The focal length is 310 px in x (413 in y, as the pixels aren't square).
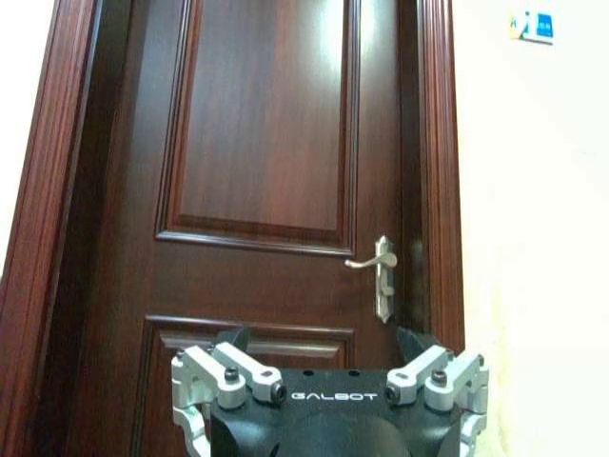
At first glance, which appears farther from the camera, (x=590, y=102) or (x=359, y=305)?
(x=590, y=102)

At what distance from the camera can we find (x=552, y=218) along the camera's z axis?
0.685m

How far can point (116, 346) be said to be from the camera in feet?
2.032

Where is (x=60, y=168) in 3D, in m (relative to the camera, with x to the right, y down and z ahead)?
(-0.453, -0.087, 0.554)

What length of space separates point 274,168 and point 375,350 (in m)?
0.389

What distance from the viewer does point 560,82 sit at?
2.447ft

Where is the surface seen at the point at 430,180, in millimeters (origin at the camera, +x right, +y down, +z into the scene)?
(257, -82, 652)

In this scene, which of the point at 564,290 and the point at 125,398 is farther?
the point at 564,290

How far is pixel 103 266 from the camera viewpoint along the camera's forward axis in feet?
2.086

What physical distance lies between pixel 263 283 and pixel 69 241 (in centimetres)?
36.5

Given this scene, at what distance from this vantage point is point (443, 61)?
0.693 meters

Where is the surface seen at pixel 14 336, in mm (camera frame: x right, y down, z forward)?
(-487, 130, 503)

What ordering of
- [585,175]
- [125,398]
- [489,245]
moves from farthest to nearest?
[585,175] → [489,245] → [125,398]

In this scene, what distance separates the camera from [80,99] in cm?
58.3

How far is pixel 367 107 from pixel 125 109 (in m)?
0.571

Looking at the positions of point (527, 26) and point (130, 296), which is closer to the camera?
point (130, 296)

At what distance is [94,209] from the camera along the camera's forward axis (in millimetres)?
619

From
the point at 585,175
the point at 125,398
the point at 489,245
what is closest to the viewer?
the point at 125,398

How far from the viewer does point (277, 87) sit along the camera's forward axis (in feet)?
2.477

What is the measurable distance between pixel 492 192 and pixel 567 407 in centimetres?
36.0

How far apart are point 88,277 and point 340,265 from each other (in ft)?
1.716

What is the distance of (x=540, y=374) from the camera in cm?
62.6

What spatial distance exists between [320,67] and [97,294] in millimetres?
637
